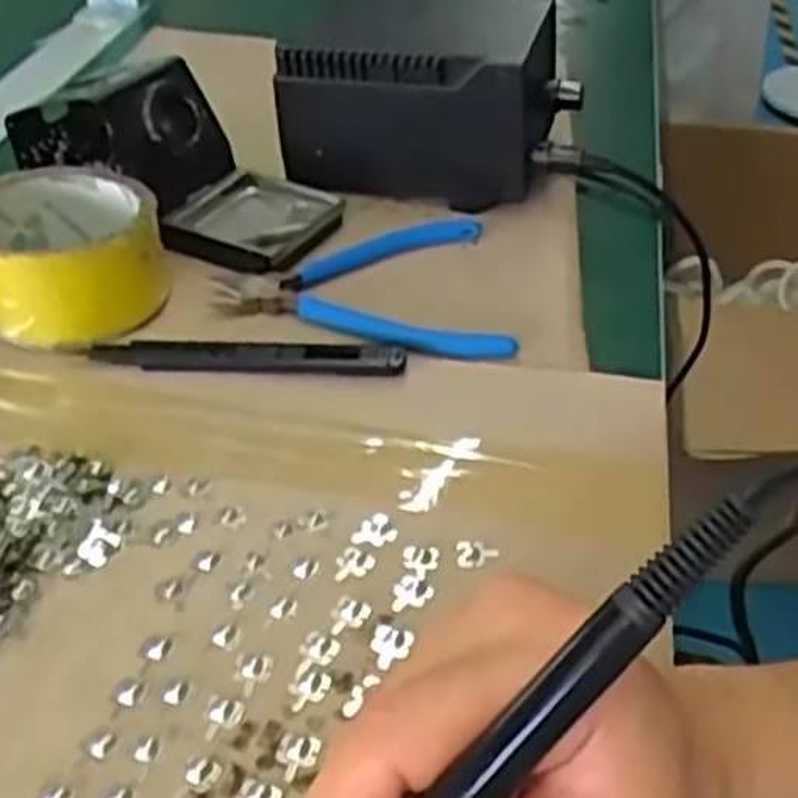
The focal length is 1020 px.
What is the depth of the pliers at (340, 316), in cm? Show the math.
Opposite edges: (214, 279), (517, 350)
Actual size parallel to the image plane ≈ 15.3 cm
Size in the image = √((517 − 214)² + (350 − 279)²) = 311 px
Distance from the camera = focal length × actual size ÷ size in the image = 1020 × 15.3 ÷ 311 = 50.2 cm
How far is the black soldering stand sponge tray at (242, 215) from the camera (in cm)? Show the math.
Opposite edges: (161, 234), (344, 201)
Actual size parallel to the image plane ≈ 9.8 cm
Size in the image = √((344 − 161)² + (234 − 201)²) = 186 px
Distance from the camera = focal length × actual size ÷ size in the image = 1020 × 9.8 ÷ 186 = 53.7 cm
